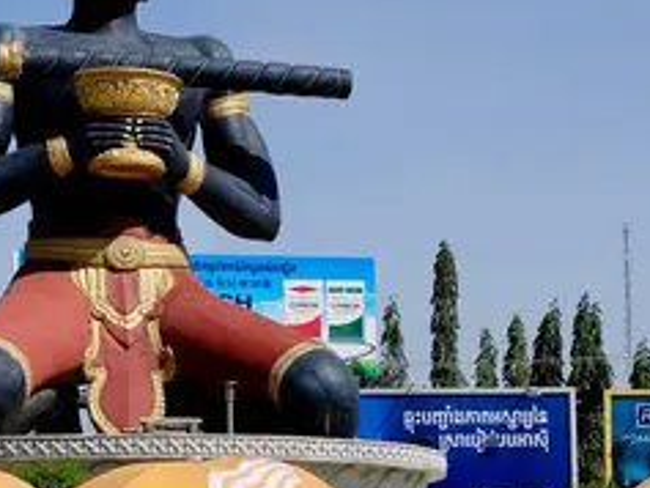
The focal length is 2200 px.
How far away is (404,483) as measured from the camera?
89.5ft

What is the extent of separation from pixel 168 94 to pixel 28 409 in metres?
4.19

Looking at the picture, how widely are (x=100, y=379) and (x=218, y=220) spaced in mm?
2639

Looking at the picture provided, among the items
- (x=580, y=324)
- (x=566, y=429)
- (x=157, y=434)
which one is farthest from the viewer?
(x=580, y=324)

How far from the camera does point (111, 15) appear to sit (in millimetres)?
27491

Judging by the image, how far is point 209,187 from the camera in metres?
27.4

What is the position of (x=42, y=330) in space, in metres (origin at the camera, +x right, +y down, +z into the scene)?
(-3.40, 1.04, 26.30)

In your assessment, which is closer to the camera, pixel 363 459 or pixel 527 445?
pixel 363 459

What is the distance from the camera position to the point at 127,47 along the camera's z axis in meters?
27.2

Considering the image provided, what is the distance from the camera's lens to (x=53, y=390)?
26.8 meters

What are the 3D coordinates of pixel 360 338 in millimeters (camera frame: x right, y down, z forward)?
(923, 2466, 57514)

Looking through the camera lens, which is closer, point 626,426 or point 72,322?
point 72,322

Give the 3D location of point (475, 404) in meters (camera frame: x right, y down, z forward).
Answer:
(3.51, 3.75, 51.78)

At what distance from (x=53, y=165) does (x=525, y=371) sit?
138 feet

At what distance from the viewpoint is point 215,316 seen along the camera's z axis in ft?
88.4

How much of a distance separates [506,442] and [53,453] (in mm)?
28748

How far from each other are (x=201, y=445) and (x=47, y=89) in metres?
5.82

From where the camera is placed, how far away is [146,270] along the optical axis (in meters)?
27.3

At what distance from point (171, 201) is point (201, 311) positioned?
5.46ft

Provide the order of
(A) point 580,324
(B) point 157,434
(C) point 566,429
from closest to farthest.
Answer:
(B) point 157,434 < (C) point 566,429 < (A) point 580,324

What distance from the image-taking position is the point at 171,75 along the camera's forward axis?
86.8 ft

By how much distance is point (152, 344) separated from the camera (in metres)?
27.0

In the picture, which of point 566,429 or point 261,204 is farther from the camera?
point 566,429
